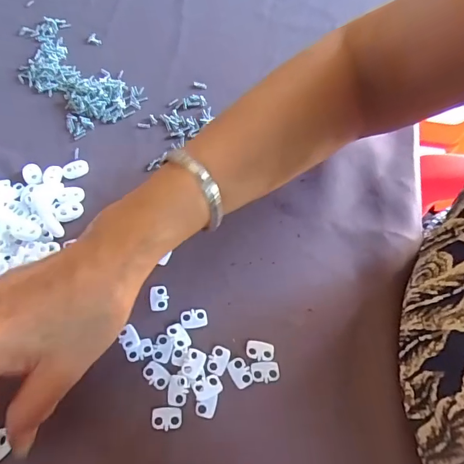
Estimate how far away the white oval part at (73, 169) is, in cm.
36.8
